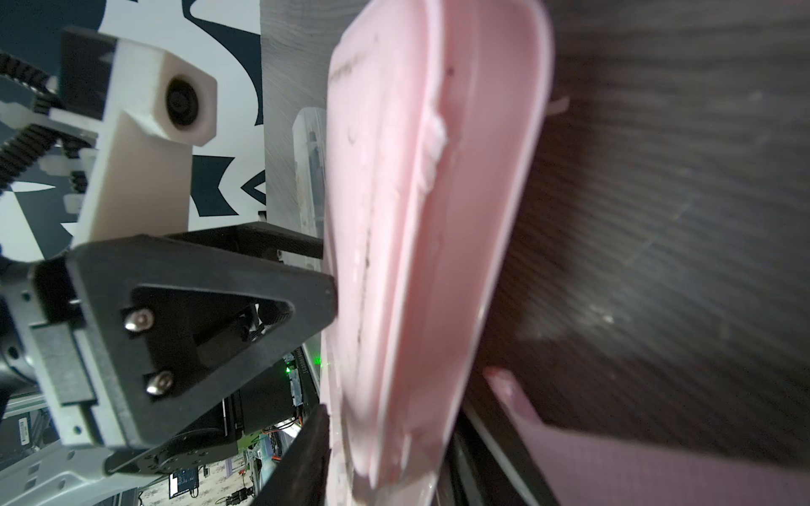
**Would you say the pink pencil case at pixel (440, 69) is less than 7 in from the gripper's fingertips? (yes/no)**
yes

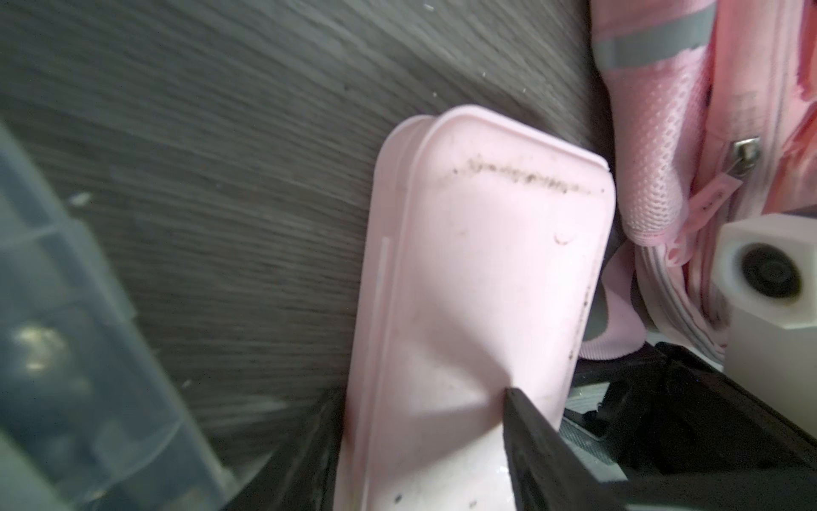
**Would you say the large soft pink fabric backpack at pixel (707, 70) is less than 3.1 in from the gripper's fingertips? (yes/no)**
no

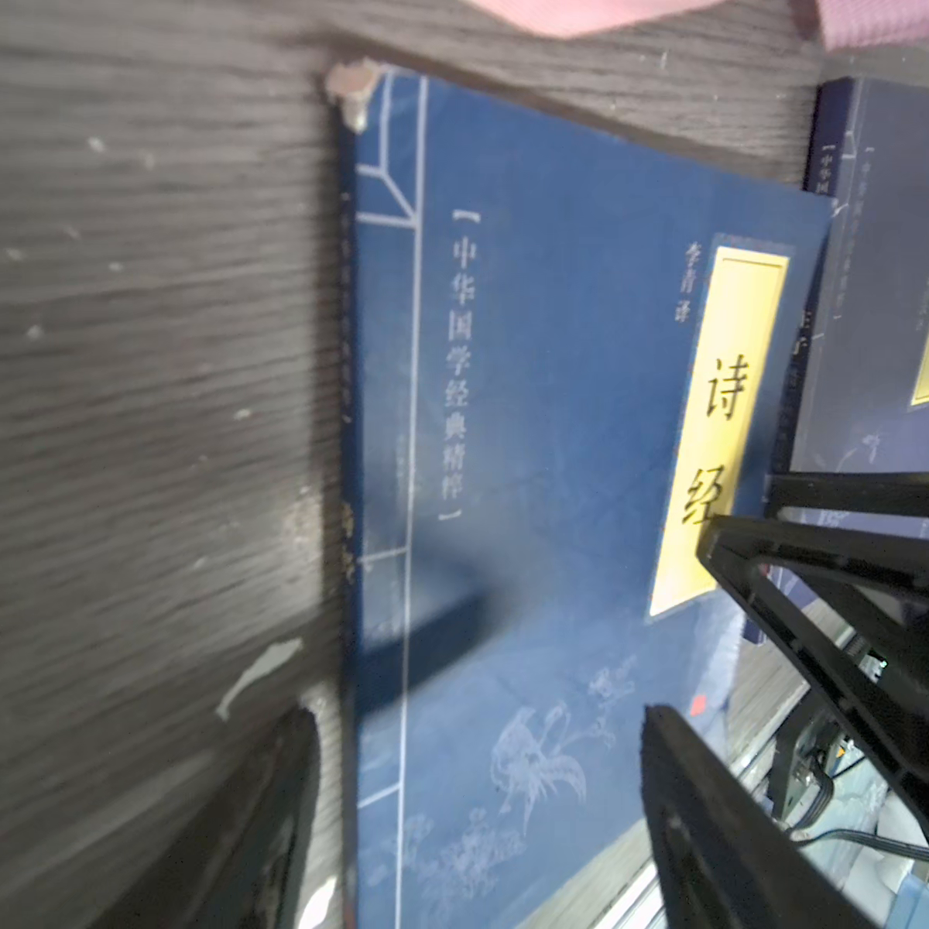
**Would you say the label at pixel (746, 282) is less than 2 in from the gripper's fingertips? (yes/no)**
no

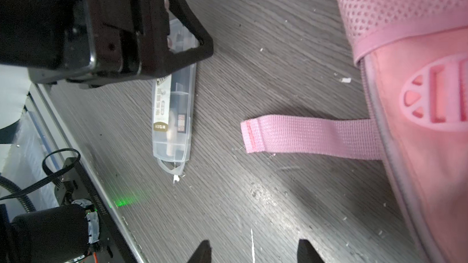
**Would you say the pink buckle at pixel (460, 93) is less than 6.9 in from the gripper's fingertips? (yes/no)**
yes

